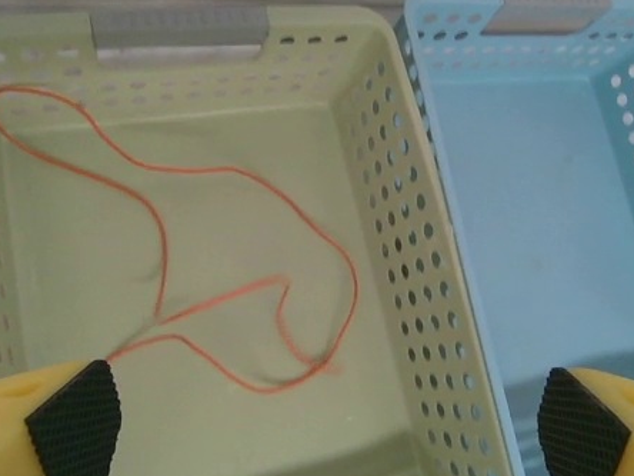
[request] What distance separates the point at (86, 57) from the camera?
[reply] Roughly 25.4cm.
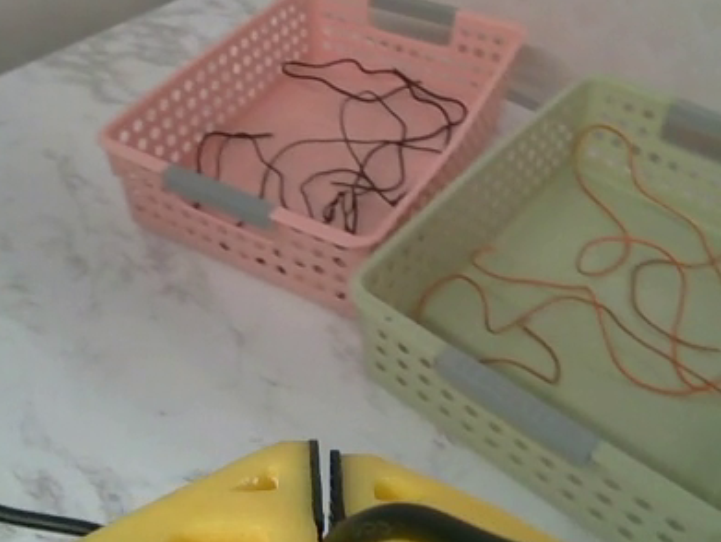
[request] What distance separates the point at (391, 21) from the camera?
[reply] Roughly 64.1cm.
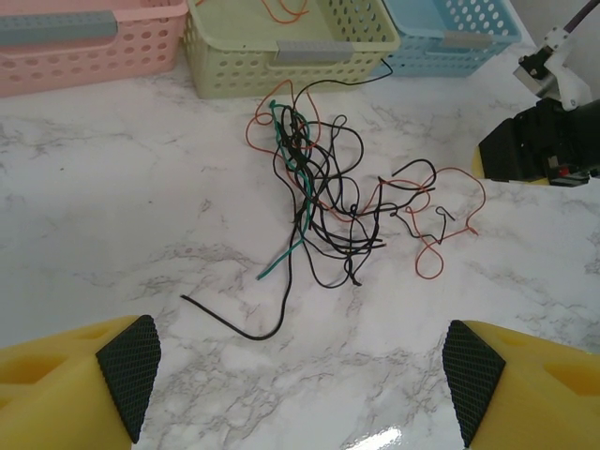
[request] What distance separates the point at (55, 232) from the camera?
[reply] Roughly 28.0cm.
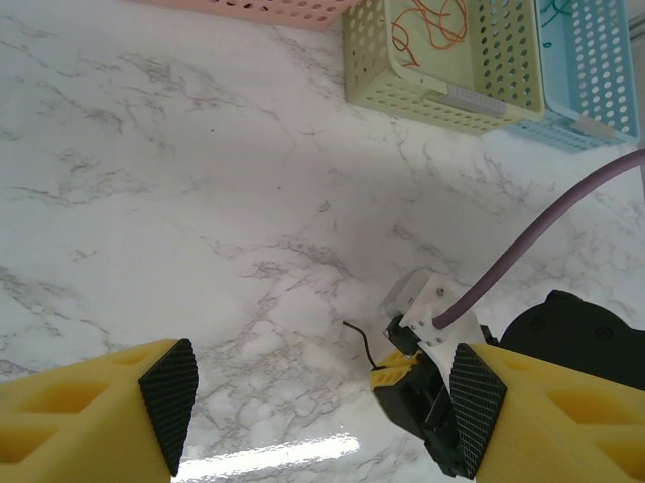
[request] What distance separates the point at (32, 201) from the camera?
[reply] Roughly 25.9cm.
